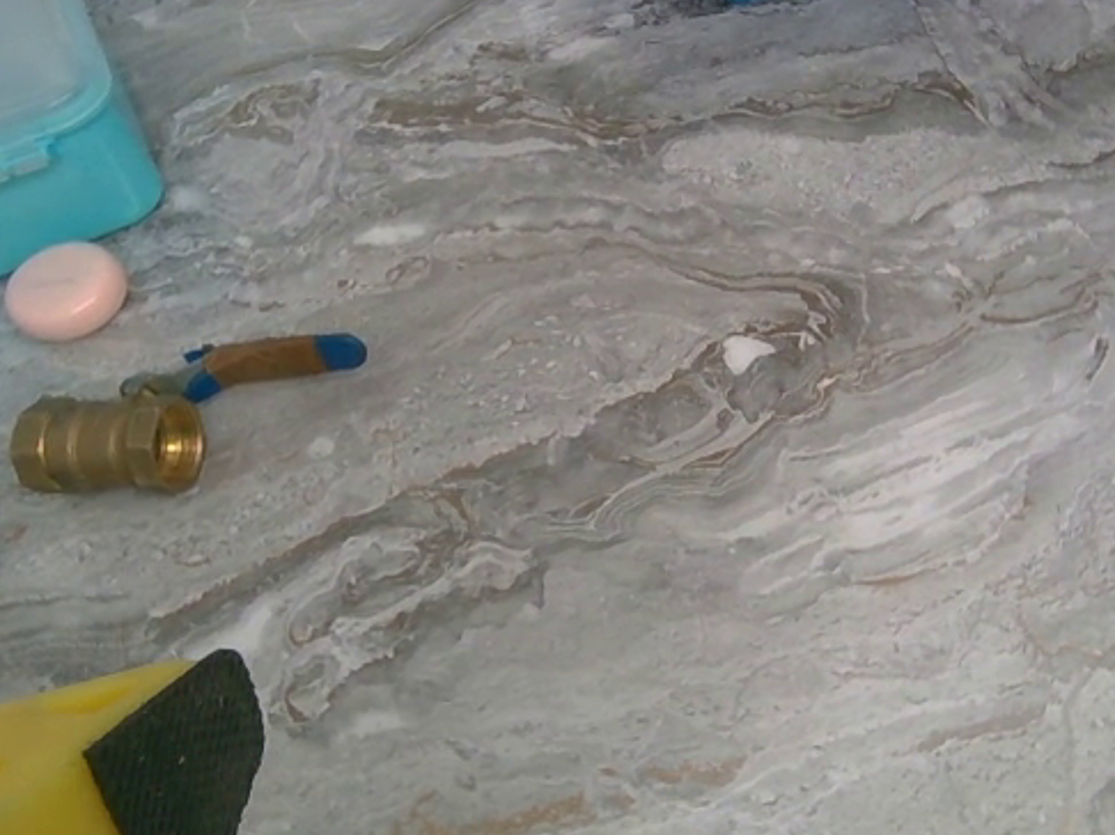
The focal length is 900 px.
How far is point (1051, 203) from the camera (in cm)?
42.6
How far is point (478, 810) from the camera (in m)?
0.29
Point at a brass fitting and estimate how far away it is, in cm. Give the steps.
Position in the image: (143, 441)
Edge pixels: (108, 402), (108, 487)
Size in the image = 487 − 402 = 85 px
Actual size ≈ 3.2 cm
Depth = focal length × actual size ÷ size in the image = 900 × 3.2 ÷ 85 = 33.9 cm
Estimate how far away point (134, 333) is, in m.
0.40
